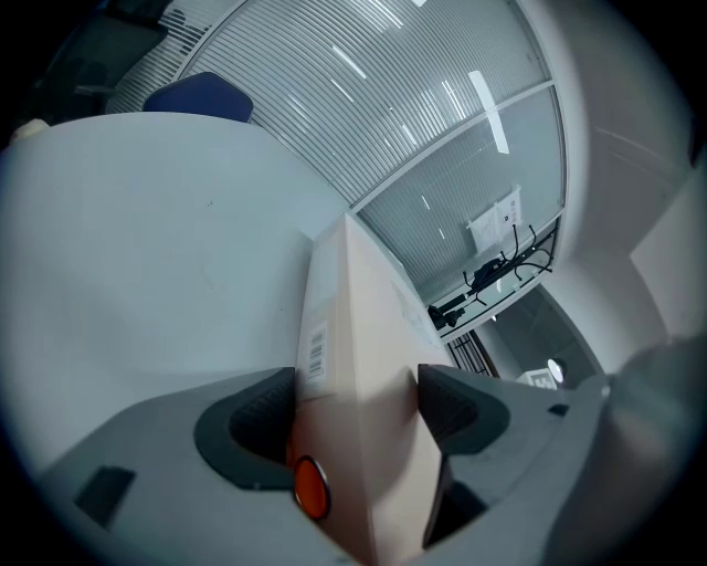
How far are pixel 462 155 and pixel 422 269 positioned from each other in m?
0.71

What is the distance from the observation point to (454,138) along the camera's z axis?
565 mm

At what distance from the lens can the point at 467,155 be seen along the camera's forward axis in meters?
0.61

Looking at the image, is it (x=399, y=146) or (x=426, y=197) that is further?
(x=426, y=197)

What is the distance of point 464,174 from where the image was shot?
68.1 cm

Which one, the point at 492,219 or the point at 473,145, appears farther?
the point at 492,219

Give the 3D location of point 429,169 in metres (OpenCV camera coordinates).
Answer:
(0.359, -0.538, 0.670)

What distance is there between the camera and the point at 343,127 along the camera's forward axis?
52.4cm

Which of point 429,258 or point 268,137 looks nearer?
point 268,137

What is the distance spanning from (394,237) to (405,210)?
0.523 feet

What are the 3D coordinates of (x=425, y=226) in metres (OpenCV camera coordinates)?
(0.405, -0.316, 0.872)

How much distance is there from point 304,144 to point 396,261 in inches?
27.27

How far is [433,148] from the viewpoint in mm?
584

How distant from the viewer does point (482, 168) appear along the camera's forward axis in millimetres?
656

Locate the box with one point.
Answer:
[359,331]

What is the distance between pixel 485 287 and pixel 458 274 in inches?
11.43

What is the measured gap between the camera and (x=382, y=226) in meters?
0.85

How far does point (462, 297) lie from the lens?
3.045ft
